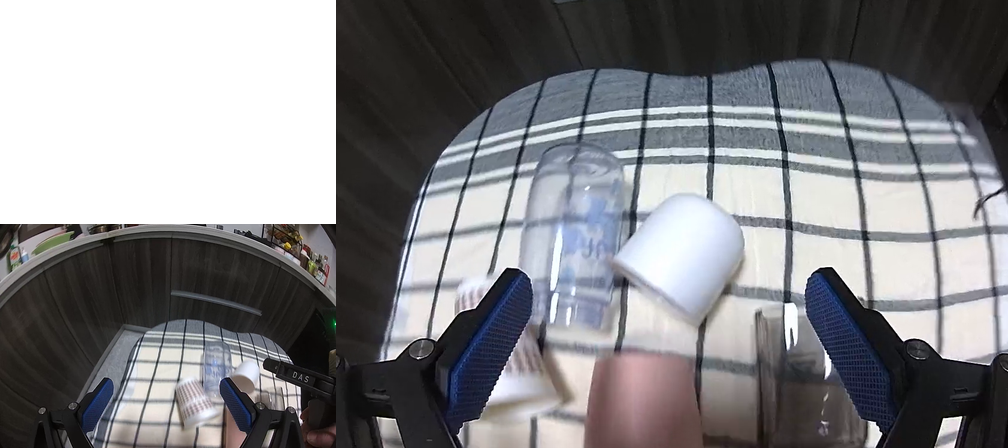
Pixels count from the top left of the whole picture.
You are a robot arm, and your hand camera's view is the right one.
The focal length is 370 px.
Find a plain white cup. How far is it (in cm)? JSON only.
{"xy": [680, 251], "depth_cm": 20.2}
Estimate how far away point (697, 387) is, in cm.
21.5
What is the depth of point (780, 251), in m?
0.257
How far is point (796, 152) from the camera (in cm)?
29.8
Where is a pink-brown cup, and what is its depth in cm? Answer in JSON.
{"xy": [644, 443], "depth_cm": 15.0}
